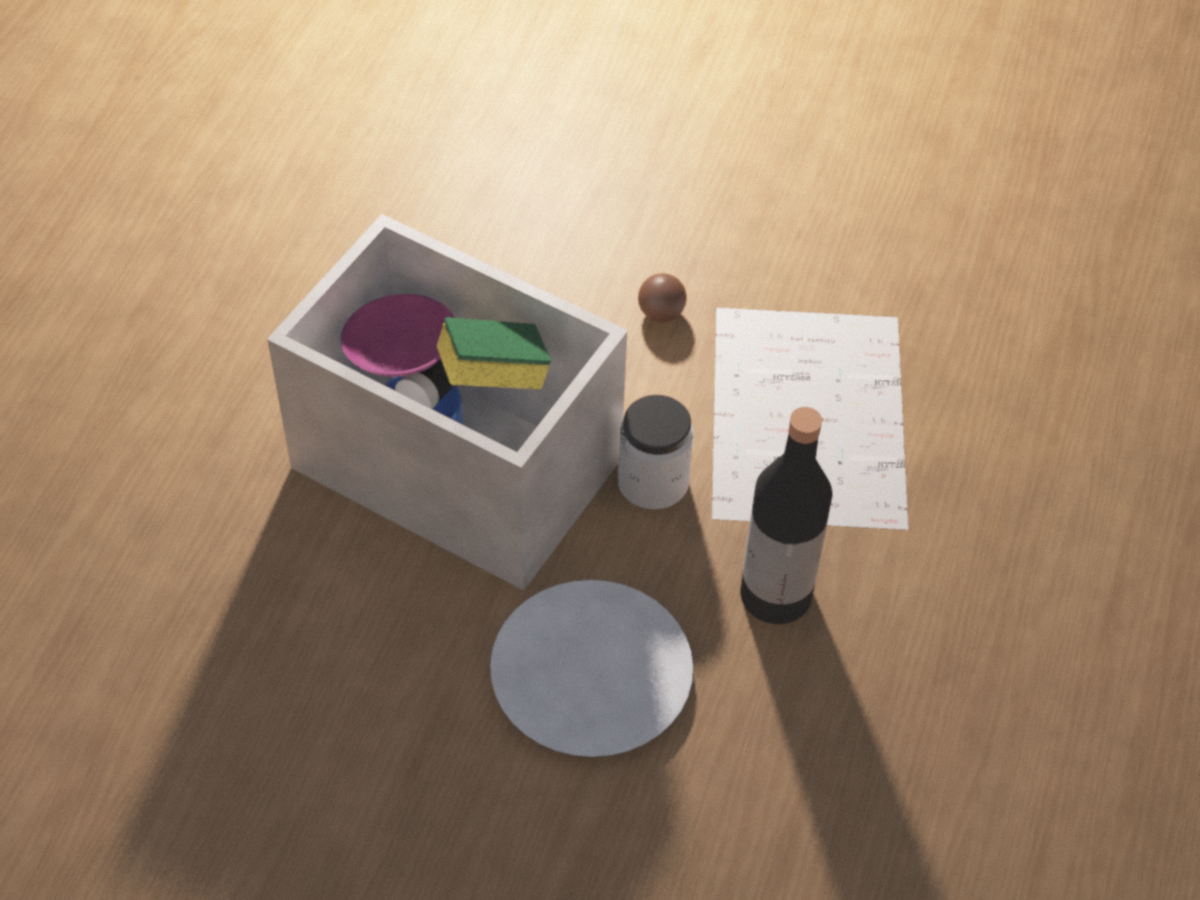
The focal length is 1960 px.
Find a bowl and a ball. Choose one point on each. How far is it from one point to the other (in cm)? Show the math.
Bowl: at (395, 334), depth ~ 205.6 cm
Ball: at (662, 297), depth ~ 221.9 cm
Offset across the image ~ 29.0 cm
Depth offset = 221.9 - 205.6 = 16.3 cm
Straight-line distance = sqrt(offset across the image**2 + depth offset**2) = sqrt(29.0**2 + 16.3**2) = 33.3 cm
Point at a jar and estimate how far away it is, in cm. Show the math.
Location: (655, 451)
Edge pixels: (651, 508), (659, 394)
Apparent size = sqrt((659 - 651)**2 + (508 - 394)**2) = 114 px
Physical size ~ 12.7 cm
Depth = focal length * physical size / apparent size = 1960 * 12.7 / 114 = 218.4 cm
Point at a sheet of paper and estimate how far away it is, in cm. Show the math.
Location: (822, 378)
Edge pixels: (714, 416), (902, 420)
Apparent size = sqrt((902 - 714)**2 + (420 - 416)**2) = 188 px
Physical size ~ 21.0 cm
Depth = focal length * physical size / apparent size = 1960 * 21.0 / 188 = 218.9 cm
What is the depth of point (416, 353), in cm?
203.5
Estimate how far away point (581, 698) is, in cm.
196.4
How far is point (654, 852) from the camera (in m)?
1.871
